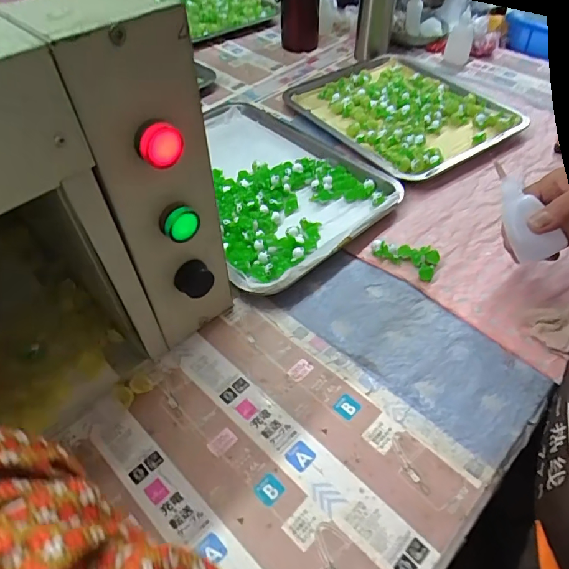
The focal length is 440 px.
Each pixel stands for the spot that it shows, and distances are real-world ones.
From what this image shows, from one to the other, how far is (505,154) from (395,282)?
11.97 inches

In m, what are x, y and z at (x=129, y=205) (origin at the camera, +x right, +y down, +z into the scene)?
(-0.113, -0.057, 0.324)

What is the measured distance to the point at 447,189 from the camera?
23.13 inches

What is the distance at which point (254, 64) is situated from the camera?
82.0 cm

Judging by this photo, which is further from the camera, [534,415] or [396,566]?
[534,415]

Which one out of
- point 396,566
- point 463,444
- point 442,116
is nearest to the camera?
point 396,566

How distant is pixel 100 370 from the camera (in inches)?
16.21

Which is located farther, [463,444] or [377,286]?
[377,286]

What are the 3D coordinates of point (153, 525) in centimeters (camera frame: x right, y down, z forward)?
(-10.0, 18.4, 33.9)

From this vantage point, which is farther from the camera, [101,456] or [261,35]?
[261,35]

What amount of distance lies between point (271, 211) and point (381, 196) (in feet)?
0.46

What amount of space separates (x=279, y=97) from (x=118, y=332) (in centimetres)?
50.1

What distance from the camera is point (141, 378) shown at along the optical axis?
1.375 feet

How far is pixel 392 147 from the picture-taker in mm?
621

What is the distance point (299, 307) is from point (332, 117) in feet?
1.22

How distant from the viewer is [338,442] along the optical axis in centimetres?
37.4

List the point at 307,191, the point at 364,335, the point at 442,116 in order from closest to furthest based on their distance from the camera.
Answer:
1. the point at 364,335
2. the point at 307,191
3. the point at 442,116

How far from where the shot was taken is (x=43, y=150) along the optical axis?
25.3cm

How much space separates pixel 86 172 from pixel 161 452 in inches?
9.19

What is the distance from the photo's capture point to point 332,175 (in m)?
0.58

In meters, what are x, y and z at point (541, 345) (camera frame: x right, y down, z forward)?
(0.247, 0.058, 0.426)

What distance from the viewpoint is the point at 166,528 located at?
0.34m

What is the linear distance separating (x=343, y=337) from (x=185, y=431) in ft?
0.57
